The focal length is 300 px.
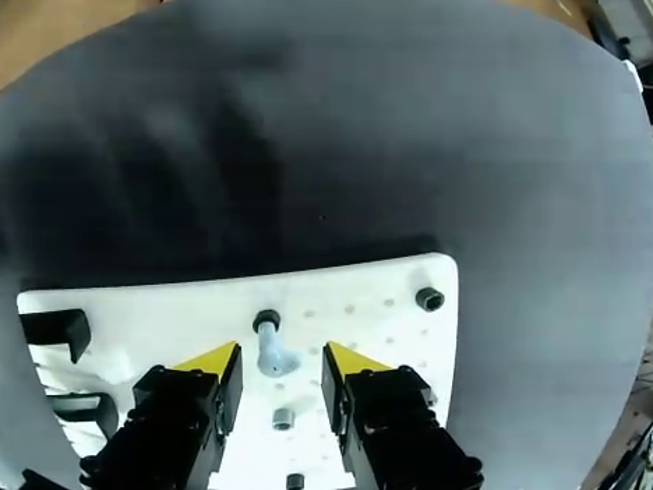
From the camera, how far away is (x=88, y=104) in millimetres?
128

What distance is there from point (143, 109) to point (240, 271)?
0.111 meters

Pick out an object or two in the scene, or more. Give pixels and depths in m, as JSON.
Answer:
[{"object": "small pale blue earbud", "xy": [269, 352], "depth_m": 0.110}]

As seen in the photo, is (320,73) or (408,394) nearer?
(408,394)

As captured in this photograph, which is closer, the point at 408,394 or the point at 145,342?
the point at 408,394

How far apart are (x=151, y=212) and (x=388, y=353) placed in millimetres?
148

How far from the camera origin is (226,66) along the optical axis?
0.135 metres

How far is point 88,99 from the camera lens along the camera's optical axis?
128mm

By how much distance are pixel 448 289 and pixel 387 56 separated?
133 millimetres

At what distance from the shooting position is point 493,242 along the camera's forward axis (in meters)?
0.155

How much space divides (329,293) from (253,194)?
0.202ft

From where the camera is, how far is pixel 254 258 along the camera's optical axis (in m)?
0.145

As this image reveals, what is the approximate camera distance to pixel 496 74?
0.483ft

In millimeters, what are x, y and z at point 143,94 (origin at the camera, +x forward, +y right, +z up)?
(132, -105, 89)

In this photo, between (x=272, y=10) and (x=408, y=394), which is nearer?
(x=408, y=394)

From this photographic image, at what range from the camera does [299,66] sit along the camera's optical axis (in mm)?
139

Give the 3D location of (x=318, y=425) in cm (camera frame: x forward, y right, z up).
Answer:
(14.7, -0.2, -10.3)

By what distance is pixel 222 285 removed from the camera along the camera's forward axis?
137mm
